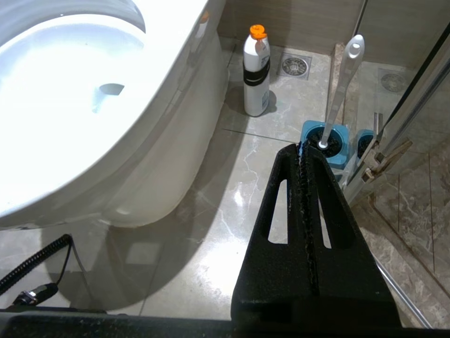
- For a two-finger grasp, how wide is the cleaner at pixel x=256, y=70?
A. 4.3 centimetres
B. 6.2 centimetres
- B.
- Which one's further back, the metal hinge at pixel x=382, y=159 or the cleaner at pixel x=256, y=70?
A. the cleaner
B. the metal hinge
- A.
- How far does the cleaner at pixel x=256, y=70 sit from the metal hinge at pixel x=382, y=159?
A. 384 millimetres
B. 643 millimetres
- A.
